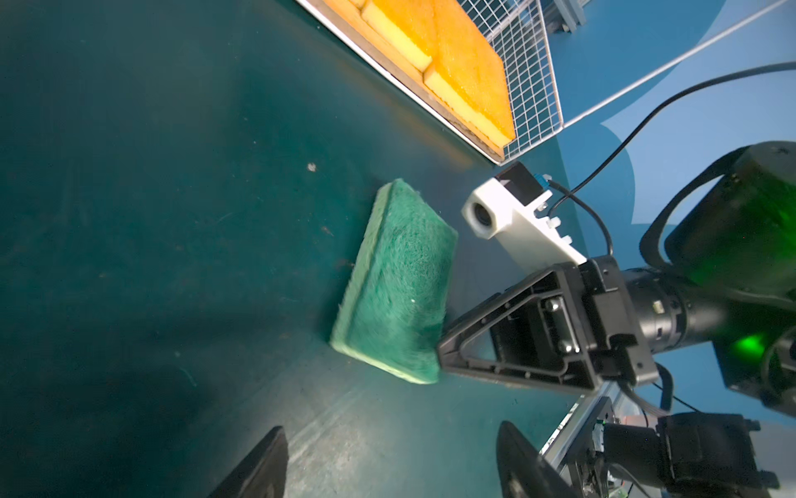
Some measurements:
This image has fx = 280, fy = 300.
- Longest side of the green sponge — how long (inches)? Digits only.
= 4.3
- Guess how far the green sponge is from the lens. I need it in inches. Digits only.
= 6.4
